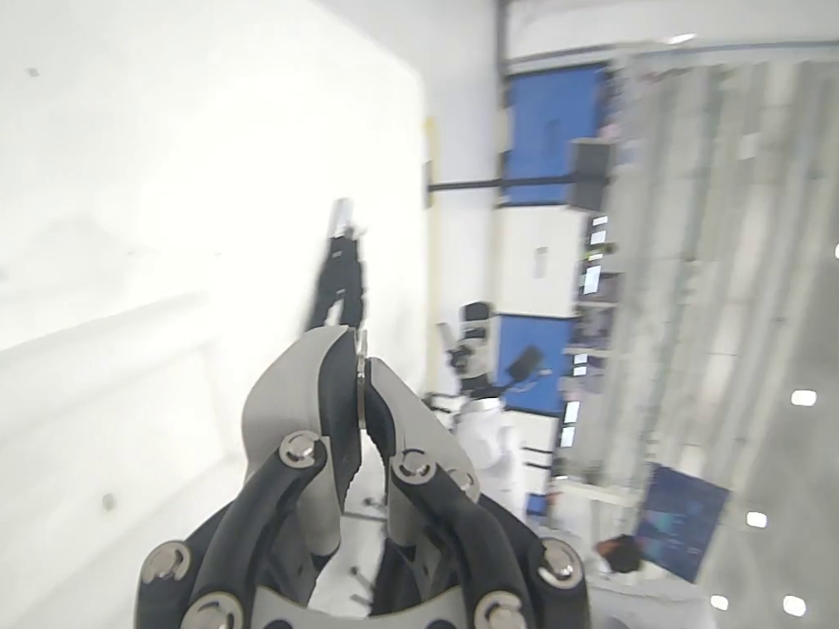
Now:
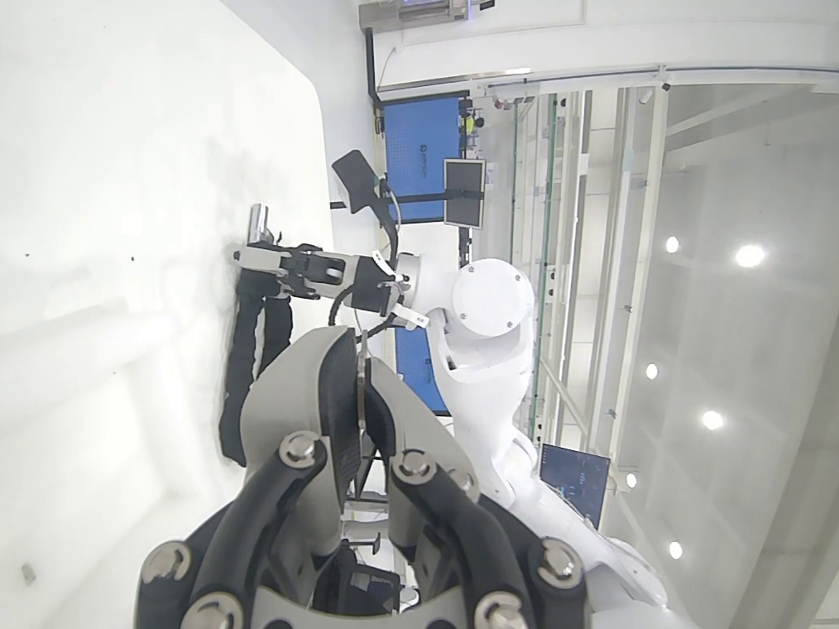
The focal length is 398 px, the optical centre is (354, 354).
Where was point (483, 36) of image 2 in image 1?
[632, 1]
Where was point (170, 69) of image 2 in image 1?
[262, 80]
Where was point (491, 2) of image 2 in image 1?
out of view
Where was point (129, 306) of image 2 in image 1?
[210, 296]
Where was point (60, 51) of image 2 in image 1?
[162, 79]
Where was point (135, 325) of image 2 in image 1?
[213, 312]
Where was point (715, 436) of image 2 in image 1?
out of view
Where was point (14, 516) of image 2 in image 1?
[102, 457]
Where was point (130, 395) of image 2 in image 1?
[203, 371]
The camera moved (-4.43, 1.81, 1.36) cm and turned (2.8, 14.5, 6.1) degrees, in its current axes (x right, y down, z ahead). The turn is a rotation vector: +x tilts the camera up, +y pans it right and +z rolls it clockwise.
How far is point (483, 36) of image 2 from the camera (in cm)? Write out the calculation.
In image 1: (632, 1)
Lens distortion: too large to triangulate
Estimated depth ≈ 307.4 cm
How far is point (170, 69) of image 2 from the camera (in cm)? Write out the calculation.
In image 1: (262, 80)
Lens distortion: too large to triangulate
Estimated depth ≈ 32.2 cm
